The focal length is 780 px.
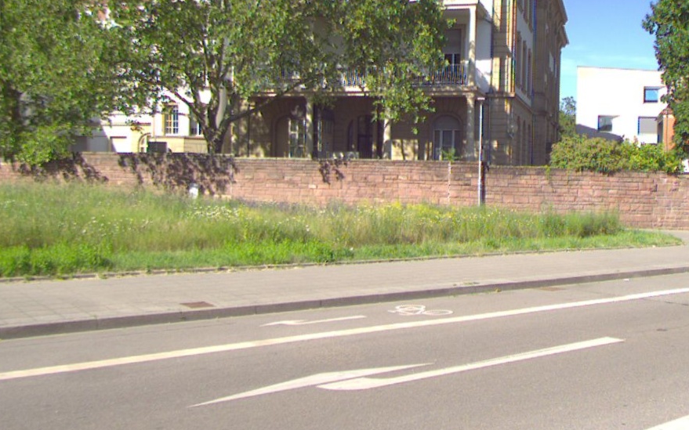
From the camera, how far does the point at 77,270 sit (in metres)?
11.8

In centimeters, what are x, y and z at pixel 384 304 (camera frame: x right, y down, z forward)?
(57, 118, 1080)

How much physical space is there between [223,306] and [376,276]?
3.52 metres

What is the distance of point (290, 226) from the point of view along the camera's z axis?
15.9 m

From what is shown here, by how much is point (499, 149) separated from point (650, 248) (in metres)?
22.9

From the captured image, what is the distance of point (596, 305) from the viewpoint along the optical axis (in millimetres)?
10647

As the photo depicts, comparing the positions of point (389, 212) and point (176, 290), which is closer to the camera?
point (176, 290)

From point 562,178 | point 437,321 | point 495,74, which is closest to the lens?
point 437,321

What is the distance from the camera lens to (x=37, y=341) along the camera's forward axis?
26.6 ft

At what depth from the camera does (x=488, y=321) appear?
9287mm

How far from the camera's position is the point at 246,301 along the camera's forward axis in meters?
10.1

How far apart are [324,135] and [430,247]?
2738 cm

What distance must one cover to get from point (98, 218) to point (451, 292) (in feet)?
22.8

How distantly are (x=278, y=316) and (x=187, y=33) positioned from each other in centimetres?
2383

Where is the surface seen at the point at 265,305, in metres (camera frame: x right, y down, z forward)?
(-1.00, 1.13, 10.16)

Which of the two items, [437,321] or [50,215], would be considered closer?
[437,321]

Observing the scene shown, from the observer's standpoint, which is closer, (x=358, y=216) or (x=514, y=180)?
(x=358, y=216)

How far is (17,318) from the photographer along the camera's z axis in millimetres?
8683

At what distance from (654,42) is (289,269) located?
106 feet

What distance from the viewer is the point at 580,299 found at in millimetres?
11370

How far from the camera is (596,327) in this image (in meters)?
8.96

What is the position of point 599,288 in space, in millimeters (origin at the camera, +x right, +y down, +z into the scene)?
(4242, 1178, 12660)

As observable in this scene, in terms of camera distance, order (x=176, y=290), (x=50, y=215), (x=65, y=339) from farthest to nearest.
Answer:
(x=50, y=215) > (x=176, y=290) > (x=65, y=339)
